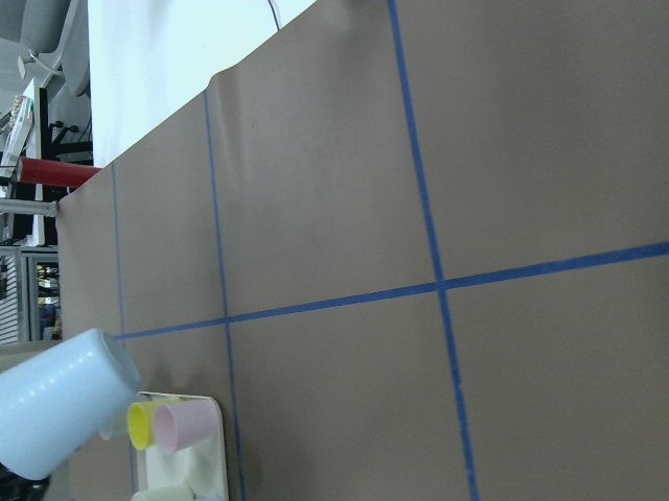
Operator: Ranking point (563, 479) and point (190, 85) by distance from the camera, which comes out farther?
Robot: point (190, 85)
Operator: Tell me how far into the scene point (98, 471) sits, measured from the camera. I need it in millimeters. A rough figure will do.
Robot: 1125
Operator: Could you estimate how far point (227, 240) is from the camera? I need it in millimeters. A rough figure will do.
Robot: 778
Operator: camera to point (627, 309) distance pls
I need it in millimeters. A rough figure will do.
Robot: 384
Operator: Who is nearer to the camera, point (458, 146) or point (245, 231)?
Robot: point (458, 146)
Operator: What's the straight distance from point (458, 146) over to point (563, 479)? I need it in millimeters. A rough figure will do.
Robot: 321
